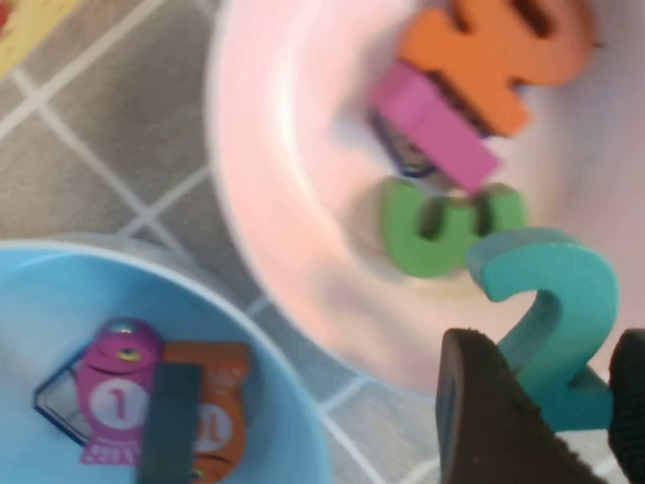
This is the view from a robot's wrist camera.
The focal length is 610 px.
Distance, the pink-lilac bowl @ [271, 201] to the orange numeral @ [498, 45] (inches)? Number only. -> 2.6
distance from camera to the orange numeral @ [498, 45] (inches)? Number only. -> 5.8
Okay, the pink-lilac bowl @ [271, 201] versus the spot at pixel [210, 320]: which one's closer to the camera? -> pink-lilac bowl @ [271, 201]
